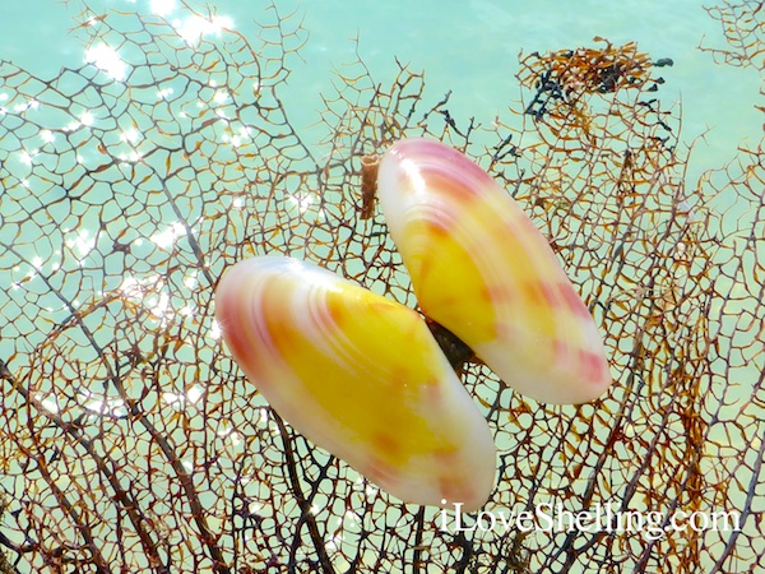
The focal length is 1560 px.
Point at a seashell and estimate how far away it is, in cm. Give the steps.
Position in the image: (358, 378)
Endpoints: (228, 271), (488, 490)
Size in pixels = sqrt((488 - 228)**2 + (490 - 271)**2) = 340 px
Actual size ~ 5.1 cm
Depth = focal length * actual size / size in pixels = 1560 * 5.1 / 340 = 23.4 cm
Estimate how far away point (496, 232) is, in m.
0.24
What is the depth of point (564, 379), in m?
0.24
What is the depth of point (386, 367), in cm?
23.0
